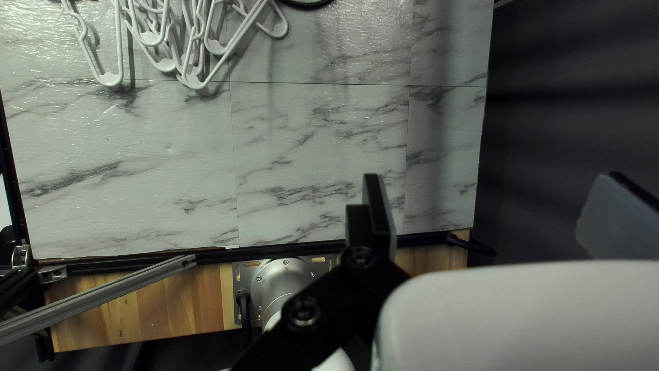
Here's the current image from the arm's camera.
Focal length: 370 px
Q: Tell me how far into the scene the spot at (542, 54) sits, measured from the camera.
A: Maybe 69.8 cm.
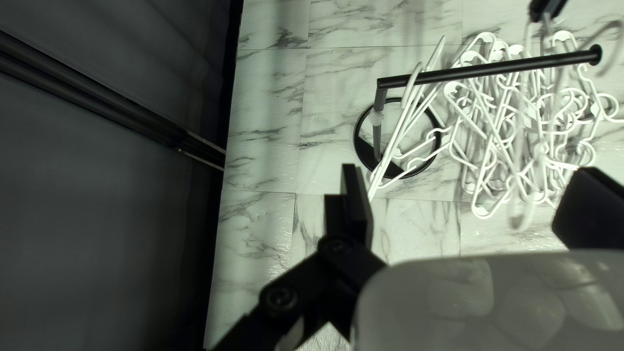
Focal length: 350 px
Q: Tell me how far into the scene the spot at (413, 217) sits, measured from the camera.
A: Maybe 65.4 cm.
